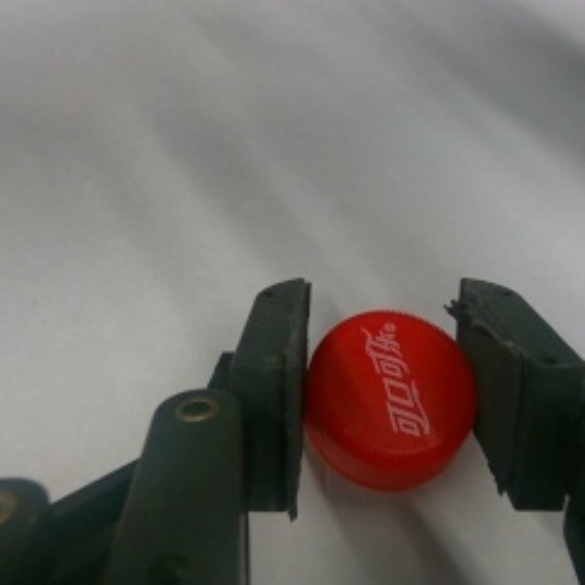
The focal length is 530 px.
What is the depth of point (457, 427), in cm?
7.8
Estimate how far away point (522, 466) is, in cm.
7.2
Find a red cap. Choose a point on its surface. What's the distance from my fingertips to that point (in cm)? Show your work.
Where the fingertips would meet: at (377, 322), depth ≈ 11.2 cm
Red cap: at (391, 383), depth ≈ 7.9 cm
Forward = object depth − fingertip depth = 7.9 − 11.2 = -3.3 cm
Right of the fingertips ≈ -0.1 cm
Down from the fingertips ≈ 0.7 cm
Straight-line distance = √(forward² + right² + down²) = √((-3.3)² + (-0.1)² + 0.7²) = 3.4 cm
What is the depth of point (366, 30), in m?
0.166
